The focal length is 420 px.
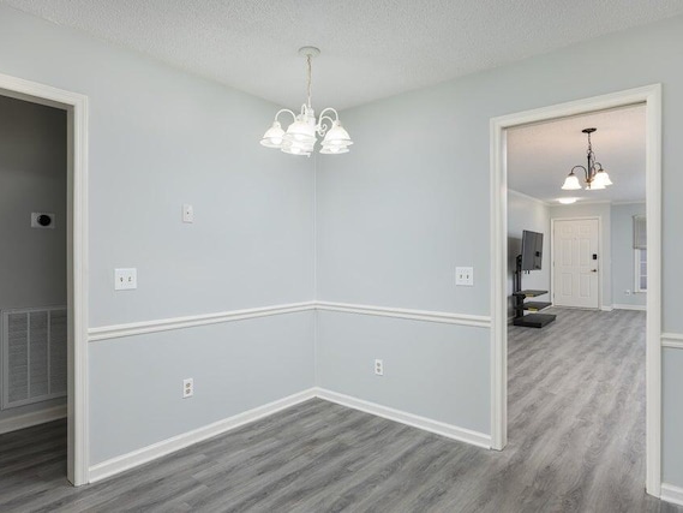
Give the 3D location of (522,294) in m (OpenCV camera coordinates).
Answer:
(3.35, 0.71, 7.81)

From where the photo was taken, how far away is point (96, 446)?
7.83ft

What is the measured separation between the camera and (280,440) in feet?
9.53

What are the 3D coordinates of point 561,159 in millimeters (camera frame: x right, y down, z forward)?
(2847, -1261, 5484)

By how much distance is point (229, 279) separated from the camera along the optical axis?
310 cm

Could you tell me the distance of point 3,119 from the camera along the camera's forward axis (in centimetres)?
299

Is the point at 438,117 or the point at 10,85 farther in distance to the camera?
the point at 438,117

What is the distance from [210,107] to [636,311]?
9933 millimetres

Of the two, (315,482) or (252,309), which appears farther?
(252,309)

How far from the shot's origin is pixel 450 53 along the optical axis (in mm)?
2565

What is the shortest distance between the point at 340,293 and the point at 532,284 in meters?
7.01

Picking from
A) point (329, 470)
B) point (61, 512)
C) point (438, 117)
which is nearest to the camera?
point (61, 512)

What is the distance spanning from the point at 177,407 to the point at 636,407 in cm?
363

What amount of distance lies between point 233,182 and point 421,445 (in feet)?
7.46

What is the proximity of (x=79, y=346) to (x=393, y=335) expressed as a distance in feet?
6.84

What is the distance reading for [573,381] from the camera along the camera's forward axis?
429 centimetres

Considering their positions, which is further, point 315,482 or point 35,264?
point 35,264

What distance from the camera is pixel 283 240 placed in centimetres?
351

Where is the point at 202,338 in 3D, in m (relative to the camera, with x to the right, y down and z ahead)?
(-0.96, 0.56, 2.92)

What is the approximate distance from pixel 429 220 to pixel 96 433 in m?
2.49

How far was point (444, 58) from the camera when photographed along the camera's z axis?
2628mm

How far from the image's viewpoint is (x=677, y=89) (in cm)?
218

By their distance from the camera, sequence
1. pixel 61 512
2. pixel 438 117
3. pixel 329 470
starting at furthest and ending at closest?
1. pixel 438 117
2. pixel 329 470
3. pixel 61 512
